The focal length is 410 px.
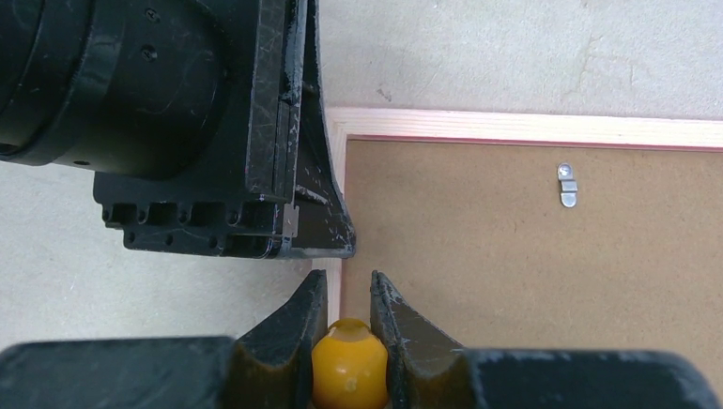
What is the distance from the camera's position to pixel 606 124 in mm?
209

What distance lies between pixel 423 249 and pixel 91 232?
180mm

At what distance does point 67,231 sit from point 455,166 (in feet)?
0.700

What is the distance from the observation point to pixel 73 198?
8.71 inches

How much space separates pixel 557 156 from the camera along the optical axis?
21.5cm

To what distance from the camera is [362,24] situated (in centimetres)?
23.6

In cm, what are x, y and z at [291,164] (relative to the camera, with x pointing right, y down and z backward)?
(-2.0, -1.2, -11.9)

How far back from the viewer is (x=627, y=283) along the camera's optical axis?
0.673ft

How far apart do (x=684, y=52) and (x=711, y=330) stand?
154mm

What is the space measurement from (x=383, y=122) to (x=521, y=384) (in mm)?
186

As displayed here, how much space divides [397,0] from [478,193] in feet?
0.404

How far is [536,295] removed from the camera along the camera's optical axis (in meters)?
0.205

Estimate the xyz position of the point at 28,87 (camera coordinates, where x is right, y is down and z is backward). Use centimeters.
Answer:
(-6.4, -2.3, -7.7)

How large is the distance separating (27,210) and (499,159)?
258 mm

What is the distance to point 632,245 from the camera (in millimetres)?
208

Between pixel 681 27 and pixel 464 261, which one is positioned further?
pixel 681 27

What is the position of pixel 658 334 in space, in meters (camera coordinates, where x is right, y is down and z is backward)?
(0.148, 0.065, -0.202)

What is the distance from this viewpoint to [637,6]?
9.36 inches

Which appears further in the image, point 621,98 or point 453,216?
point 621,98

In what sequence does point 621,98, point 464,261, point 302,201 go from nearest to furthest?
point 302,201 < point 464,261 < point 621,98

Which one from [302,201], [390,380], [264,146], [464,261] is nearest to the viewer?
[390,380]

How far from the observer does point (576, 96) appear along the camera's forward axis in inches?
9.08

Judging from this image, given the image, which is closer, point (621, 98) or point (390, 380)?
point (390, 380)
